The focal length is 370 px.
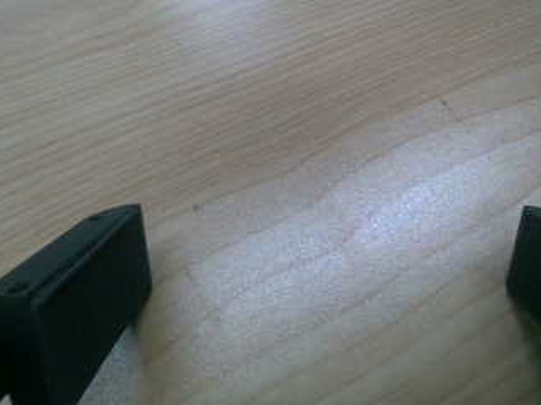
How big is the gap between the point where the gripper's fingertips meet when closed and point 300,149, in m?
0.03

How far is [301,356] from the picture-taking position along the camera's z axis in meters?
0.09

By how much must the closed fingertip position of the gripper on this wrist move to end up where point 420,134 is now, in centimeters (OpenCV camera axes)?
(3.2, -3.0, 0.3)

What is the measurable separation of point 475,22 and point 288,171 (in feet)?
0.32

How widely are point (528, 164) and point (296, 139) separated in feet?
0.24

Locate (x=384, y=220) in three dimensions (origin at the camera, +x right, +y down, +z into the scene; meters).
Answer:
(0.033, 0.005, 0.104)

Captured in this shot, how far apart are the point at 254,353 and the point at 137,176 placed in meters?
0.06

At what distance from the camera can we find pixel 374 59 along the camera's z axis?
0.13 m

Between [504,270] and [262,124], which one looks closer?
[504,270]

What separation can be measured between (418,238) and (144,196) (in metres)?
0.08

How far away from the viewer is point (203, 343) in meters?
0.09

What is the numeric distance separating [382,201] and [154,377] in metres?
0.08

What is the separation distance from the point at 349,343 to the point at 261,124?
72mm

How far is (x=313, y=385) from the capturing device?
8.7cm

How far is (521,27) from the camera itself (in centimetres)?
13.4

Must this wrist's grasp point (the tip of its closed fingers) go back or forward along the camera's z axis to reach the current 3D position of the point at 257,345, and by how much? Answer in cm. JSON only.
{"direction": "back", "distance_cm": 2.1}

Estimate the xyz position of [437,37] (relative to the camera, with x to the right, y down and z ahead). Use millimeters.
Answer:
(63, -62, 134)

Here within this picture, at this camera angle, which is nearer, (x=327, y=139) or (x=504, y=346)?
(x=504, y=346)

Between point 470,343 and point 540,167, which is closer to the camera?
point 470,343

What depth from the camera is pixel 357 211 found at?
105 mm

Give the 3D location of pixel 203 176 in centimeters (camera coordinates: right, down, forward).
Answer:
(-2.0, -0.8, 11.4)

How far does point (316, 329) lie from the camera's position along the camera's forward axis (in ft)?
0.30

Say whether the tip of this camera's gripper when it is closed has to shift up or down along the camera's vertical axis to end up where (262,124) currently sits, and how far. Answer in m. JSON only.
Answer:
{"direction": "up", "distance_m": 0.033}

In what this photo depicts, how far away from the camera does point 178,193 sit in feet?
0.37

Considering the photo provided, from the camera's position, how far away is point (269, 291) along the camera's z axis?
0.10 m
